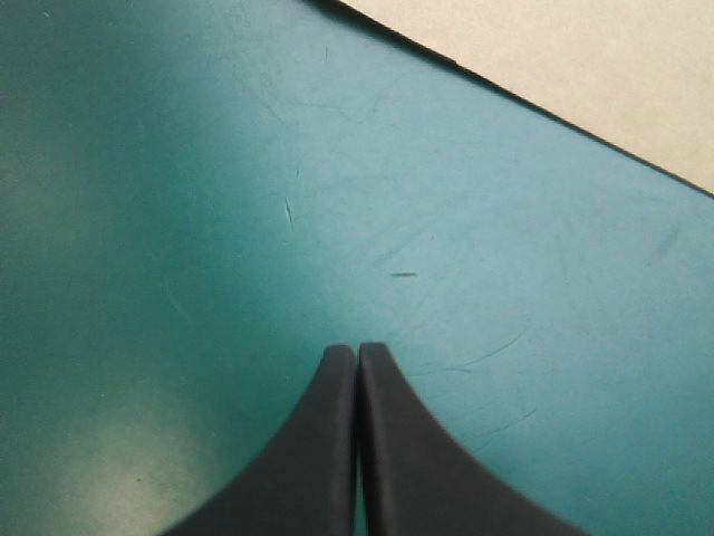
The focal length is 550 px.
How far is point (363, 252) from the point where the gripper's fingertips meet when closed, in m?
0.093

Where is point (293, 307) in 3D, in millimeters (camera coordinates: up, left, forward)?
(-25, 22, 205)

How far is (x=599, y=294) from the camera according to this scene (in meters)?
0.205

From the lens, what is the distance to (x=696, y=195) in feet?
0.694

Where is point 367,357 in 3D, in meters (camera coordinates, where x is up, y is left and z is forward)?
(-0.023, -0.003, 0.107)

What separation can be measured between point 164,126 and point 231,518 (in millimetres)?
187

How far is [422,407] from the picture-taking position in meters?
0.090

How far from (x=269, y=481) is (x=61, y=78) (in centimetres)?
21.3

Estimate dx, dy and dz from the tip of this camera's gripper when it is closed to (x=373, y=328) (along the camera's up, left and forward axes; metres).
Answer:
(-0.001, -0.006, 0.083)

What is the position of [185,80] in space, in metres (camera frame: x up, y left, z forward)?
(0.065, 0.068, 0.225)

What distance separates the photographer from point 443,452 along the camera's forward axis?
0.076m

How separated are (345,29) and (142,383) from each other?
0.522 feet

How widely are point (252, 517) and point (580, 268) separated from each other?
0.175m

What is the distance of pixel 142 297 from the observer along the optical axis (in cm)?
20.7

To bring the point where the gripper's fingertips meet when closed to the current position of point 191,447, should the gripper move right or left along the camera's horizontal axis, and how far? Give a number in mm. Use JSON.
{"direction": "left", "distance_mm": 58}

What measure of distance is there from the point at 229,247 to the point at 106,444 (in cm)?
8.1

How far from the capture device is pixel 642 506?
0.622 feet

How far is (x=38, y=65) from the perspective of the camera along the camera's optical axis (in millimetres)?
227

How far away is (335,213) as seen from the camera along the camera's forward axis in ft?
0.697

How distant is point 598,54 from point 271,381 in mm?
181

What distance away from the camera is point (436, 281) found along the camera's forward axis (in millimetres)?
206

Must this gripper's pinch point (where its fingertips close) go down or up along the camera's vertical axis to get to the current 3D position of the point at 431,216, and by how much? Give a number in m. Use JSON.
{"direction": "up", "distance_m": 0.041}
